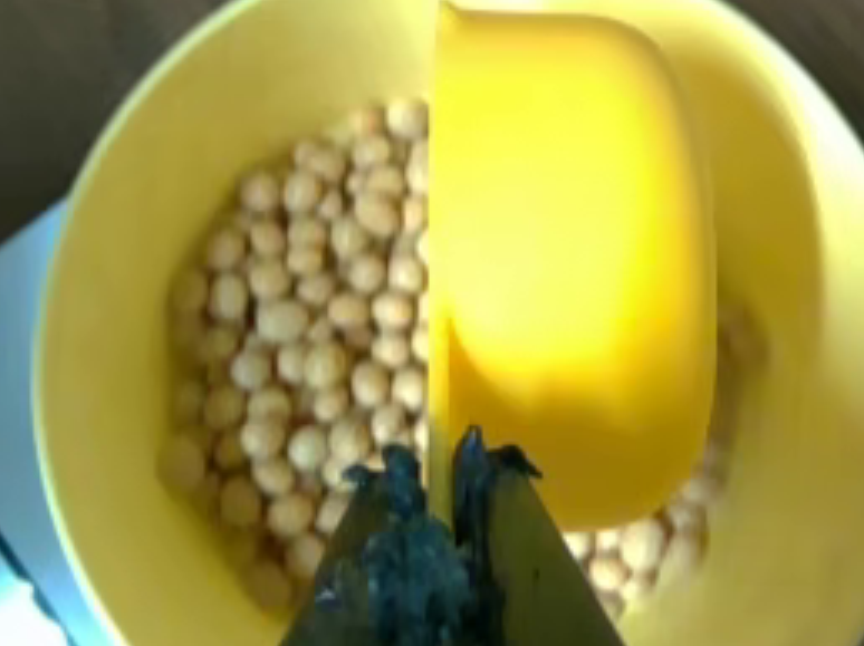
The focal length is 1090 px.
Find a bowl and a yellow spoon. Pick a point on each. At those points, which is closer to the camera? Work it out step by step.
Bowl: at (313, 48), depth ≈ 16.6 cm
Yellow spoon: at (574, 306), depth ≈ 10.1 cm
Comparison: 10.1 < 16.6
Answer: yellow spoon
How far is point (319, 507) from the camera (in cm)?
17.1
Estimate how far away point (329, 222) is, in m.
0.18
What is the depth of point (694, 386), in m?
0.10
